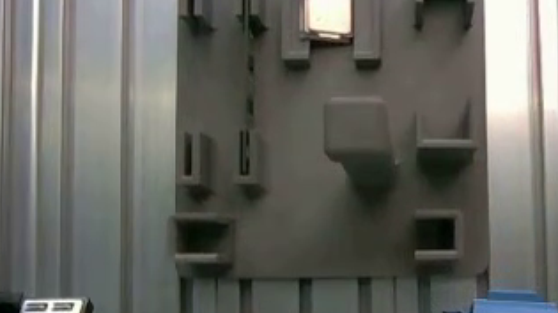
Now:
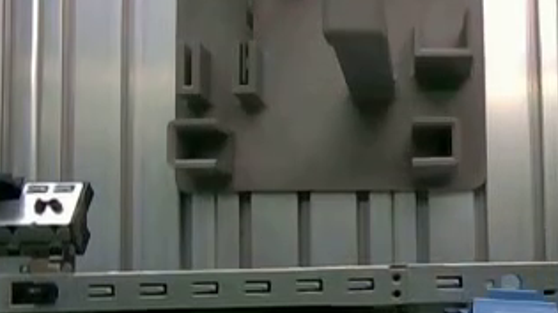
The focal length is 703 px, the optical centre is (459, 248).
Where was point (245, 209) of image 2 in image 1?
[246, 295]
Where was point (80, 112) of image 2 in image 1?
[80, 197]
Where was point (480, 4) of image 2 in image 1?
[483, 86]
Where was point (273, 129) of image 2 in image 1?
[274, 216]
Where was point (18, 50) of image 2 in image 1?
[17, 135]
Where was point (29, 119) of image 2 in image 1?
[28, 205]
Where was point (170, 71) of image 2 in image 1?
[171, 158]
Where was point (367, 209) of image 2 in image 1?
[369, 294]
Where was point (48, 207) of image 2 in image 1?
out of view
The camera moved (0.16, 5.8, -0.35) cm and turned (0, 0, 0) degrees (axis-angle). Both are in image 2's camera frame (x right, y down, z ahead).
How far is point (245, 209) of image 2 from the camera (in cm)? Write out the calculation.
Match in image 1: (246, 295)
Lens distortion: small
Without the rotation = (246, 295) rotated by (0, 0, 0) degrees = (246, 295)
Parallax in y = 295 − 209 = 86 px
Pixels from centre = 295 − 248 = 47 px
Depth = (focal length × move down − pixels from centre × move ahead) / parallax = (703 × 5.8 − 47 × (-0.35)) / 86 = (4077.4 − (-16.45)) / 86 = 4093.85 / 86 = 47.6 cm
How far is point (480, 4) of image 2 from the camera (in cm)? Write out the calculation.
Match in image 1: (483, 86)
Lens distortion: small
Without the rotation = (483, 86) rotated by (0, 0, 0) degrees = (483, 86)
Parallax in y = 86 − 4 = 82 px
Pixels from centre = 86 − 248 = -162 px
Depth = (focal length × move down − pixels from centre × move ahead) / parallax = (703 × 5.8 − (-162) × (-0.35)) / 82 = (4077.4 − 56.7) / 82 = 4020.7 / 82 = 49.0 cm
